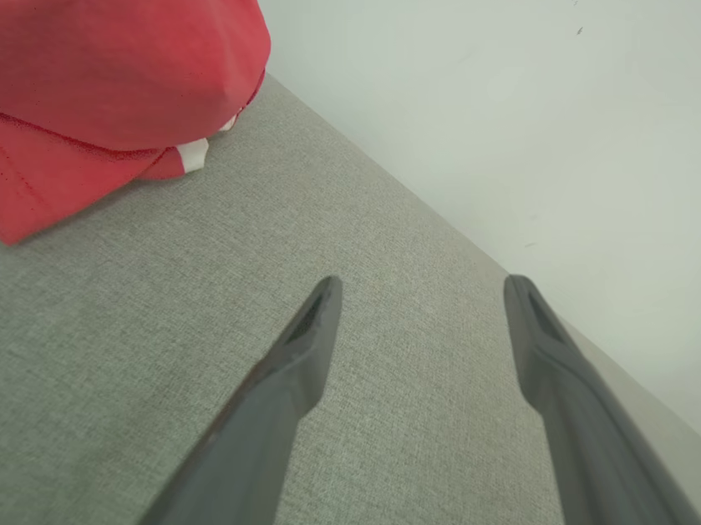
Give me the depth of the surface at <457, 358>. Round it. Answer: 28 centimetres.
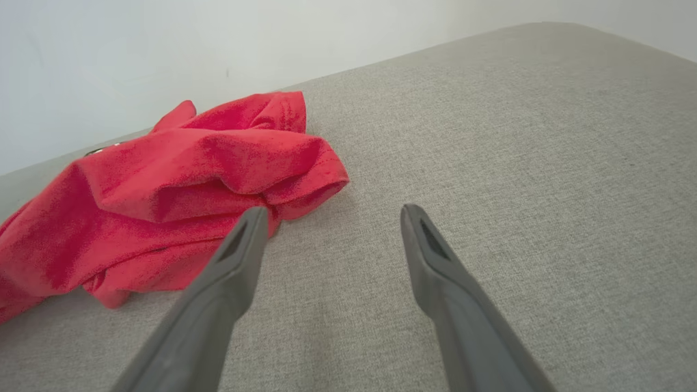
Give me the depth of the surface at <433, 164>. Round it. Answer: 23 centimetres.
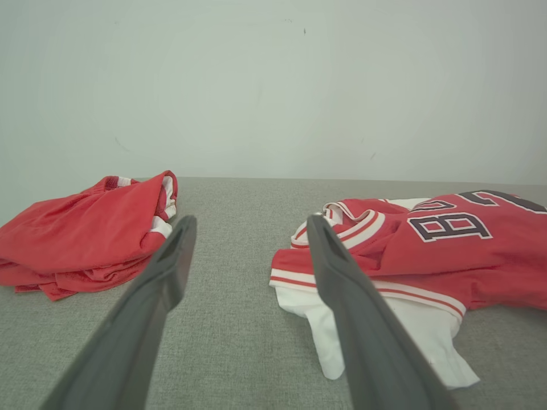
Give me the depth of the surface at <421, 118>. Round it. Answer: 63 centimetres.
